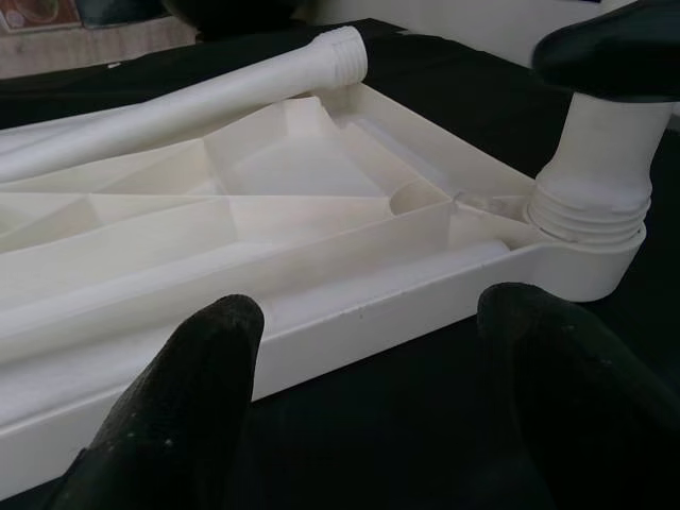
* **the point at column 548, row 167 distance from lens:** 196 mm
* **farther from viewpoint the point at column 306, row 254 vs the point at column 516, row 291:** The point at column 306, row 254
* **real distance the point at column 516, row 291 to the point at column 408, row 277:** 117 mm
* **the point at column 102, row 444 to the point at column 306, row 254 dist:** 159 mm
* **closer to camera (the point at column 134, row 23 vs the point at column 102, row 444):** The point at column 102, row 444
